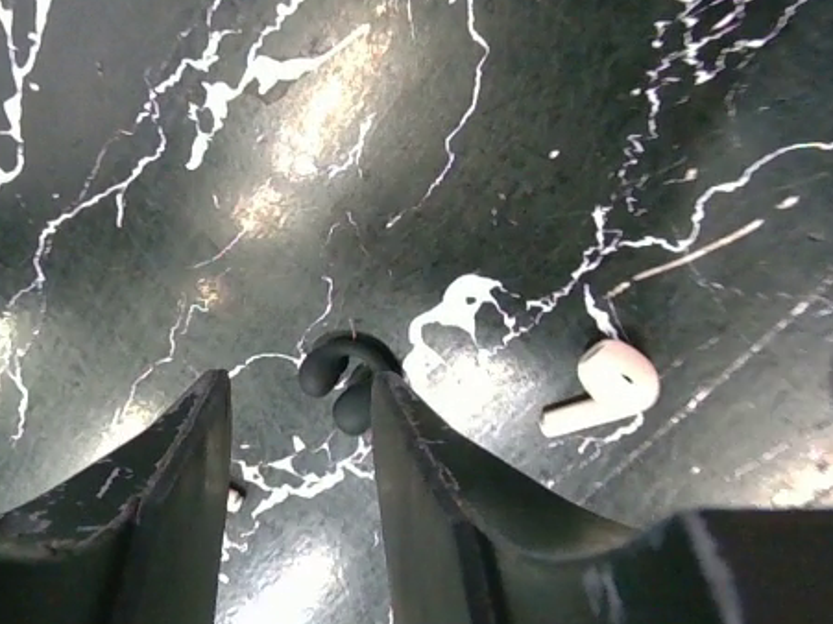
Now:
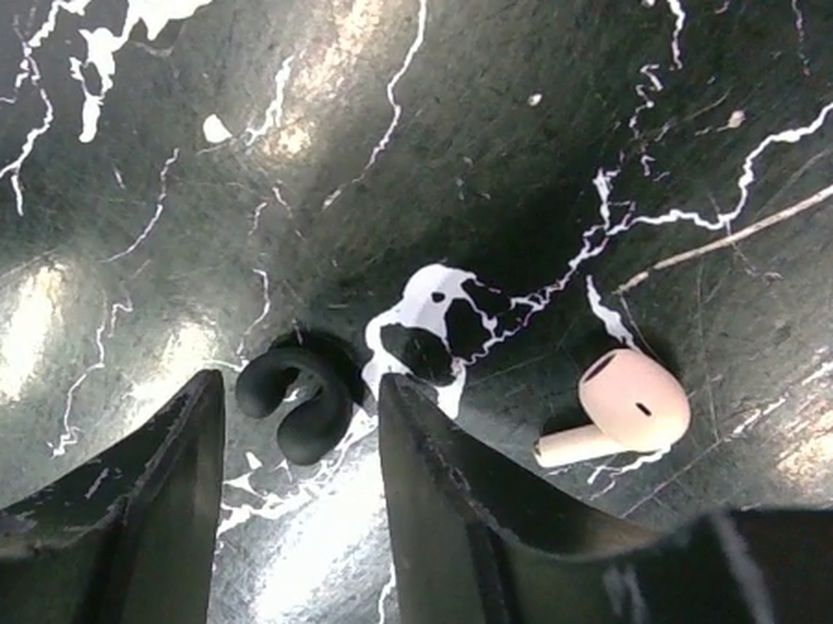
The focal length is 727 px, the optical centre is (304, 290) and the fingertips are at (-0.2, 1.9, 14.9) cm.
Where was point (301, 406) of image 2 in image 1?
[351, 389]
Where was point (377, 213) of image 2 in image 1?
[428, 233]
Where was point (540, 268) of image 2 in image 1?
[550, 278]
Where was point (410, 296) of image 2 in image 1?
[448, 299]
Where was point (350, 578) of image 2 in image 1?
[372, 551]
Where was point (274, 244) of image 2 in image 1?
[341, 256]
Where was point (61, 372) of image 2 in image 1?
[129, 366]
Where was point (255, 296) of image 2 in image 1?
[321, 298]
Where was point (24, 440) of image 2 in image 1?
[79, 432]
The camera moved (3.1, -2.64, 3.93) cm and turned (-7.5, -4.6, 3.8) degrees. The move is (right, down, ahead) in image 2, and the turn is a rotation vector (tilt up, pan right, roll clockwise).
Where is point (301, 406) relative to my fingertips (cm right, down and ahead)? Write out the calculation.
Match in image 1: (351, 389)
Lens distortion: small
Without the rotation = (351, 389) rotated by (7.5, 4.6, -3.8) degrees = (413, 288)
Parallax in y = 288 - 406 = -118 px
Pixels from centre = 288 - 290 = -2 px
Depth = (focal length * move down - pixels from centre * move ahead) / parallax = (727 * (-2.64) - (-2) * 3.93) / (-118) = (-1919.28 - (-7.86)) / (-118) = -1911.42 / (-118) = 16.2 cm
Right of the camera = (x - centre x) * depth / focal length = (301 - 304) * 16.2 / 727 = -0.1 cm
Down from the camera = (y - centre y) * depth / focal length = (406 - 290) * 16.2 / 727 = 2.6 cm
Offset = (right, down, depth) - fingertips = (-0.1, 2.6, 16.2) - (-0.2, 1.9, 14.9) = (0.1, 0.7, 1.3) cm
If I closed now, would that point be between the fingertips? maybe
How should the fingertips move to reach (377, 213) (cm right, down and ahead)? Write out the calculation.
Match in image 1: (428, 233)
Lens distortion: small
Without the rotation = (428, 233) rotated by (7.5, 4.6, -3.8) degrees = (485, 123)
Parallax in x = 485 - 377 = 108 px
Pixels from centre = 485 - 304 = 181 px
Depth = (focal length * move right - pixels from centre * move ahead) / parallax = (727 * 3.1 - 181 * 3.93) / 108 = (2253.7 - 711.33) / 108 = 1542.37 / 108 = 14.3 cm
Right of the camera = (x - centre x) * depth / focal length = (377 - 304) * 14.3 / 727 = 1.4 cm
Down from the camera = (y - centre y) * depth / focal length = (213 - 290) * 14.3 / 727 = -1.5 cm
Offset = (right, down, depth) - fingertips = (1.4, -1.5, 14.3) - (-0.2, 1.9, 14.9) = (1.6, -3.4, -0.6) cm
If I closed now, would that point be between the fingertips? no
